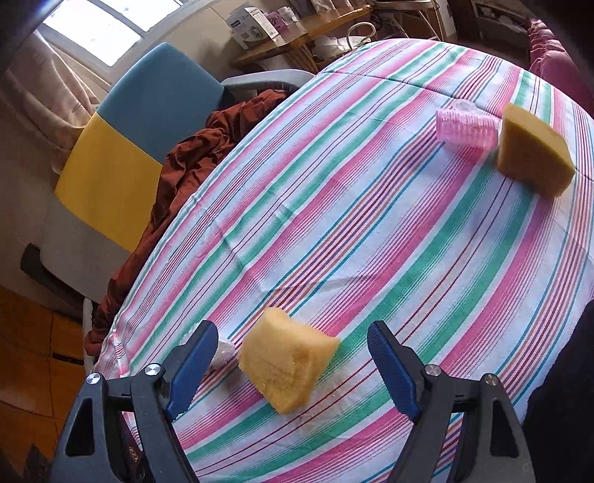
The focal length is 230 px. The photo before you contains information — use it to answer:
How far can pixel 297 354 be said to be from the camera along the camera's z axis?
134 mm

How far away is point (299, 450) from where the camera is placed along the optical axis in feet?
0.442

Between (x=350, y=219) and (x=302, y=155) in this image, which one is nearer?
(x=350, y=219)

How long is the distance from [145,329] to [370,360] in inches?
13.03

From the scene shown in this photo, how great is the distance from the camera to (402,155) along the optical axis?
0.184 m

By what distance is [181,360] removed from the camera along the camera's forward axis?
0.255 feet

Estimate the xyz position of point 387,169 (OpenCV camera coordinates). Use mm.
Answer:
(89, -84, 190)

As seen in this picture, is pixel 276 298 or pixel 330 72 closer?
pixel 276 298

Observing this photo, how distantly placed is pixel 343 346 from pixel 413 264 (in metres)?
0.079

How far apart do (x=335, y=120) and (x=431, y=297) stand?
0.787ft

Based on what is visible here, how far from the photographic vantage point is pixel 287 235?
0.221 m

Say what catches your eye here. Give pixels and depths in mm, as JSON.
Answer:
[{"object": "pink ribbed cup", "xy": [466, 130], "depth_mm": 131}, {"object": "yellow sponge block", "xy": [286, 366], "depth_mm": 136}]

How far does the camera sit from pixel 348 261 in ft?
0.591

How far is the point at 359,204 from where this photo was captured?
0.635 ft

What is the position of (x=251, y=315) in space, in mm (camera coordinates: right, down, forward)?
(-39, 54, 209)

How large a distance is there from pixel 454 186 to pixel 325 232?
125 millimetres

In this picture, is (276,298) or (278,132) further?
(278,132)

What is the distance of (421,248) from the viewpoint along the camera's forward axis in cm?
15.1
